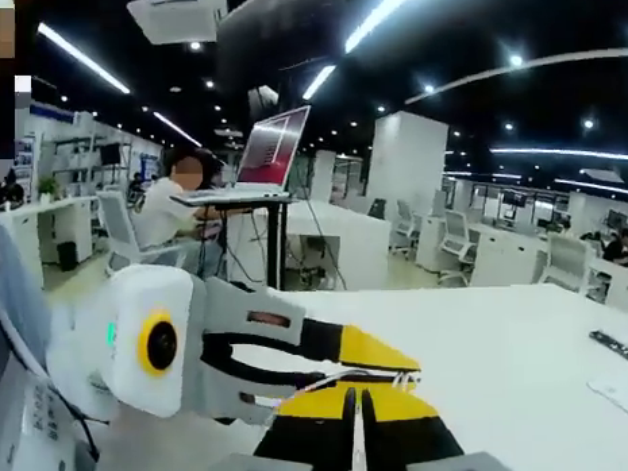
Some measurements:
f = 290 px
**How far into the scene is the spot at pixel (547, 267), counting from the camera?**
180 centimetres

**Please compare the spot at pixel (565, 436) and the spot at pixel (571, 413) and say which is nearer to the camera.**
the spot at pixel (565, 436)

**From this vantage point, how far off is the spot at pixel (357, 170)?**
545 centimetres

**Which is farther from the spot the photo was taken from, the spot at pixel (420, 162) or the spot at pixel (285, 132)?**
the spot at pixel (420, 162)

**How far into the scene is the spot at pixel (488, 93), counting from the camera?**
321 centimetres

